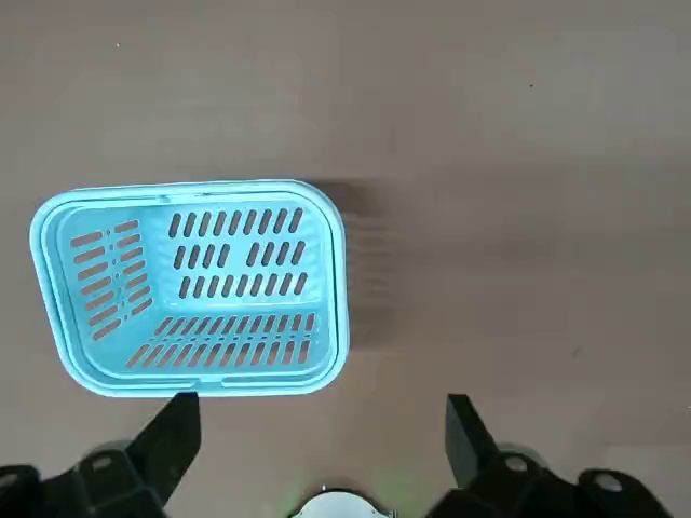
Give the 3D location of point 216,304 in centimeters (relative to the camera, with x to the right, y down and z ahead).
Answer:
(-19.7, 6.0, 63.1)

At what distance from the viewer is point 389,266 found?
61.0cm

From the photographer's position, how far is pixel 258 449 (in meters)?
0.708

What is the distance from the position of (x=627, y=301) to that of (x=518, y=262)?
177mm

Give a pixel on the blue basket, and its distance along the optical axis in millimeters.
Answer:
(195, 292), 629 millimeters

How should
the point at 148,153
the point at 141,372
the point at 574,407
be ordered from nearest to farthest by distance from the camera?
the point at 141,372
the point at 148,153
the point at 574,407

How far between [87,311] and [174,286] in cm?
15.0

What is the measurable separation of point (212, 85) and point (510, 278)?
49.2 cm

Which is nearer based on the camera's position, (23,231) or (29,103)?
(29,103)

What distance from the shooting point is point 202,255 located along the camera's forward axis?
0.612m

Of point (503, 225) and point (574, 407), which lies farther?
point (574, 407)

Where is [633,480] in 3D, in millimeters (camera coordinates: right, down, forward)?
(61, 46, 89)

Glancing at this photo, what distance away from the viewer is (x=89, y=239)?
0.507 meters

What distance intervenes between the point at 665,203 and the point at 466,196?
0.274 meters

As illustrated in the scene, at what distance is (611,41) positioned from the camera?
520 millimetres

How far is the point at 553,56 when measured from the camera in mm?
527

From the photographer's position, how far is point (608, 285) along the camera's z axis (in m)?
0.608

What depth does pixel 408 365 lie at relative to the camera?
654 millimetres
